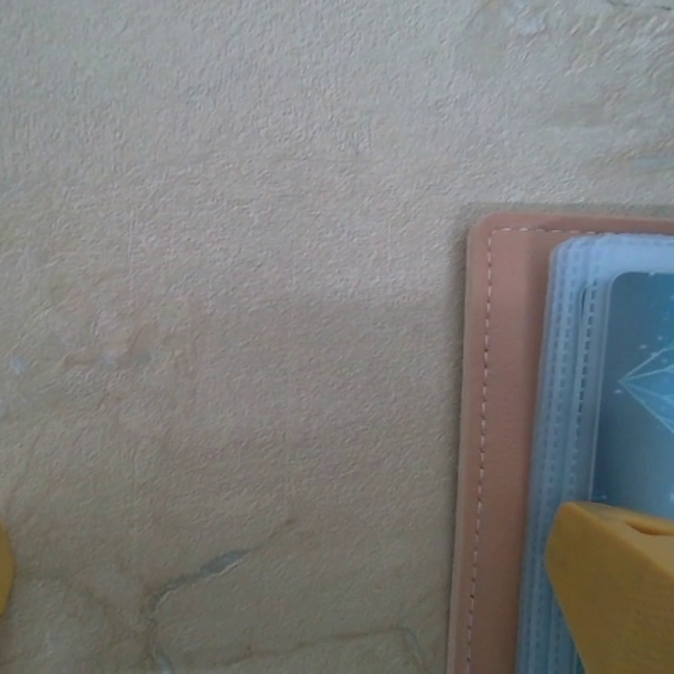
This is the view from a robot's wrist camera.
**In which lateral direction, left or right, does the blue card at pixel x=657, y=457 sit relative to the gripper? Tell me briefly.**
Should be right.

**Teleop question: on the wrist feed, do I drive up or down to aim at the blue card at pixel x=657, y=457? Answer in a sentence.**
I'd say up.

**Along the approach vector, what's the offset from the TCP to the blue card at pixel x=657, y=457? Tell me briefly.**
Something like 5 mm.

